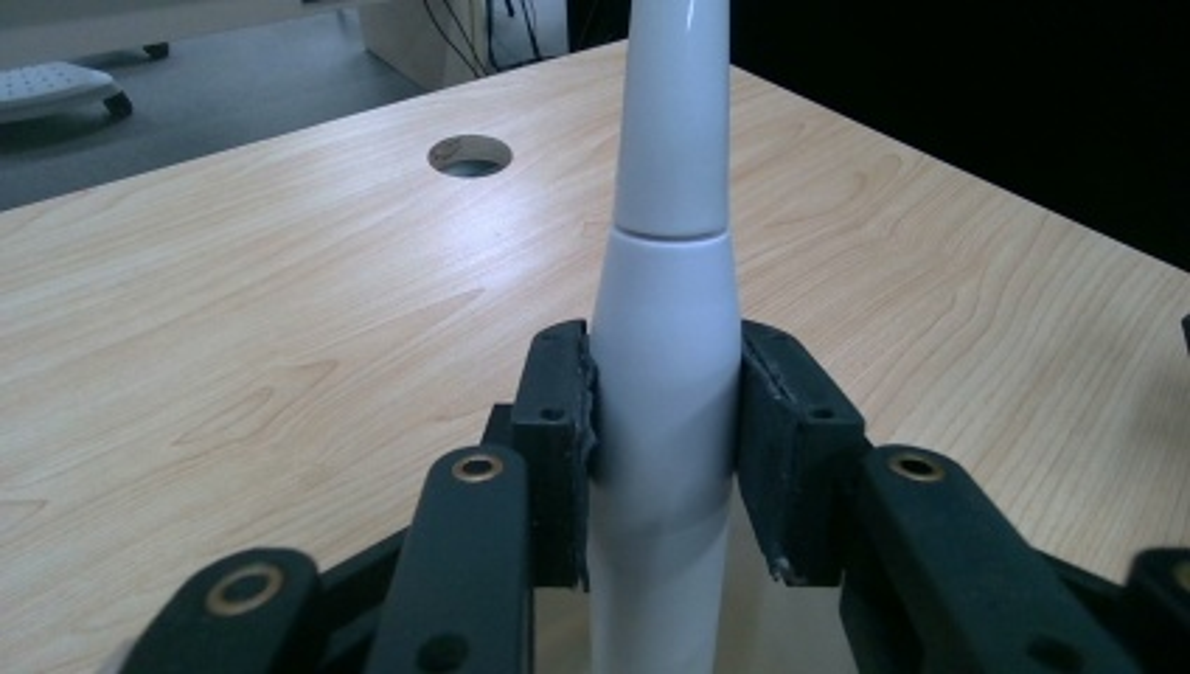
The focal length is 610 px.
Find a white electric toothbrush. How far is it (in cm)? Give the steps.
Location: (666, 307)
Edge pixels: (590, 337), (739, 337)
Size in the image = 739 - 590 = 149 px
Physical size ~ 2.3 cm
Distance = focal length * physical size / size in the image = 610 * 2.3 / 149 = 9.4 cm
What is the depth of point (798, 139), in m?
0.408
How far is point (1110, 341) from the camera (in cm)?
28.9
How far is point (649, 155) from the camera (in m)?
0.088
